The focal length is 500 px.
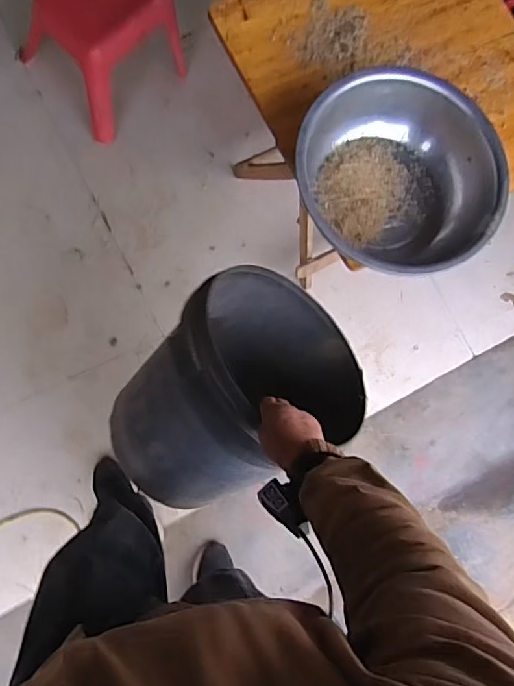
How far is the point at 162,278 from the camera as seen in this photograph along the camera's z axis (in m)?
1.357

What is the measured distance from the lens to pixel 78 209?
1.323 metres

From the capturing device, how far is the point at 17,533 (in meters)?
1.147

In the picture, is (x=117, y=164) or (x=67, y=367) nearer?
(x=67, y=367)

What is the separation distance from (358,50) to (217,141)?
540 mm

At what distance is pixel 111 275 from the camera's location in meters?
1.316

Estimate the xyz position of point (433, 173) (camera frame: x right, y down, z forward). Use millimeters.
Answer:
(318, -305, 956)

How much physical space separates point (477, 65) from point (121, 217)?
87.0cm

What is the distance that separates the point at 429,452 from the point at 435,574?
1.069 meters

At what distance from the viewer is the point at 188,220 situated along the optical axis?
54.24 inches

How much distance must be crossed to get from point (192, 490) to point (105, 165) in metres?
0.938

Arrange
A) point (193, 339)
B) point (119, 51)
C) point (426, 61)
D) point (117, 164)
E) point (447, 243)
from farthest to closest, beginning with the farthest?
1. point (117, 164)
2. point (119, 51)
3. point (426, 61)
4. point (447, 243)
5. point (193, 339)

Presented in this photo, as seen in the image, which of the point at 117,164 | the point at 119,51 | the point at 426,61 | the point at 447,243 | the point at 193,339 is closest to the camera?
the point at 193,339

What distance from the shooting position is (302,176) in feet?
2.640

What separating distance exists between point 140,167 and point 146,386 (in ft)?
2.558

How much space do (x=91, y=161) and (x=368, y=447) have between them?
1064 mm

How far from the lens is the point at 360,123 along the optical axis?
0.902m

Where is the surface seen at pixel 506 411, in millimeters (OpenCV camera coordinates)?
(698, 199, 1441)

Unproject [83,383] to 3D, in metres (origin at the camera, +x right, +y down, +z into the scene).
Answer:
(-0.449, 0.106, 1.247)

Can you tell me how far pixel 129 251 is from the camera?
1338 mm

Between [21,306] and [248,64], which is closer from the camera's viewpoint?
[248,64]

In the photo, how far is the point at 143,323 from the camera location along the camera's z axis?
4.355ft

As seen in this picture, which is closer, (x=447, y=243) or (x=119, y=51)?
(x=447, y=243)
